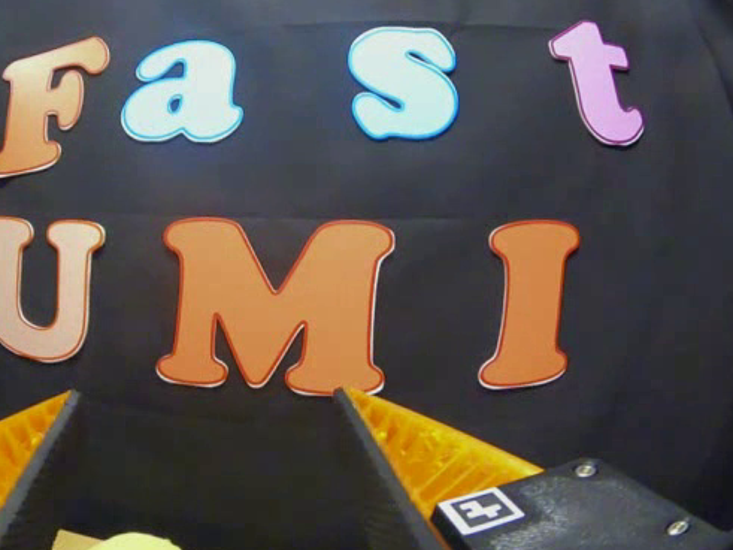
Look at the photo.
Depth to point (264, 322), please. In cm, please. No need to be exact.
73
Depth to point (253, 325), please. In cm, please. No need to be exact.
73
Depth to point (288, 138), please. In cm, please. No need to be exact.
75
Depth to point (196, 283), please. In cm, please. No need to be exact.
73
Depth to point (211, 287), please. In cm, please. No need to be exact.
73
Depth to point (347, 29), please. In cm, please. No need to be exact.
77
Point (485, 233) is how far from the camera (cm)? No need to be exact.
75
